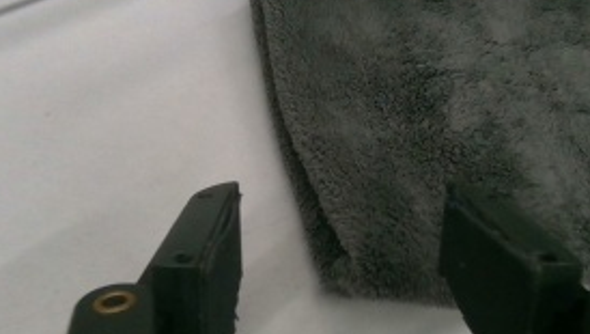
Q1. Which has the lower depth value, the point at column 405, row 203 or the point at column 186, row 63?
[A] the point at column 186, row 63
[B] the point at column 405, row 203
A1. [B]

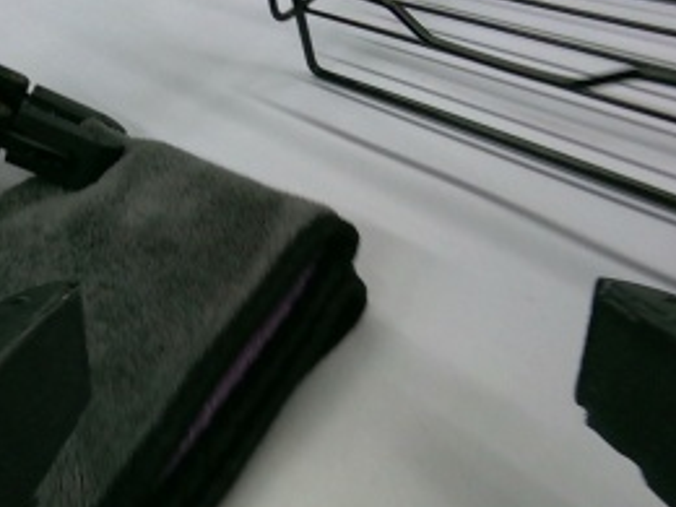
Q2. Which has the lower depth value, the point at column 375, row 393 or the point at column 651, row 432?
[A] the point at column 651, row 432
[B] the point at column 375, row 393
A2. [A]

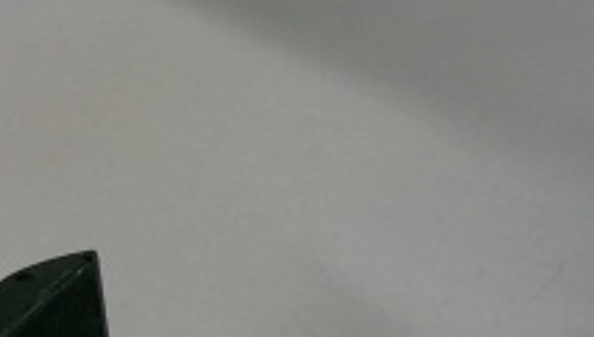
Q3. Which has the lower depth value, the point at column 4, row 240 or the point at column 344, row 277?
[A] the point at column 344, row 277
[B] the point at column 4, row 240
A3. [A]

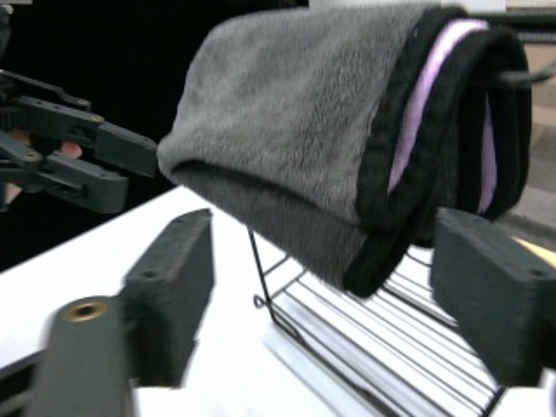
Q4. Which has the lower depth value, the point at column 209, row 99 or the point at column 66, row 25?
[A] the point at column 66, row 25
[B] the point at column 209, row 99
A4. [B]

